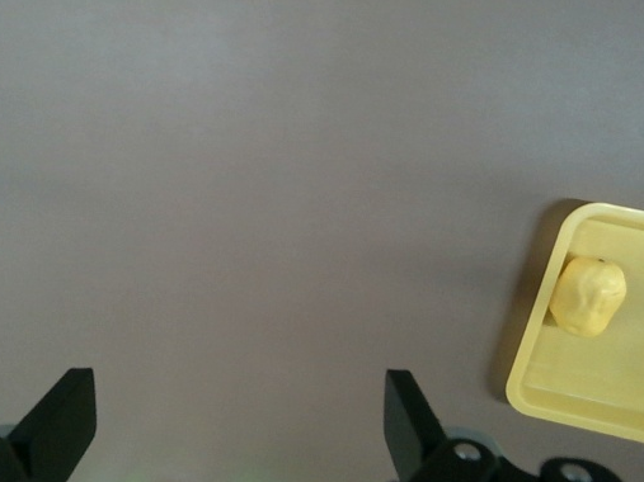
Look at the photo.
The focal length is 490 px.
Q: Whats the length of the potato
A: 86 mm
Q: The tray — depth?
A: 575 mm
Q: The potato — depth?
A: 518 mm
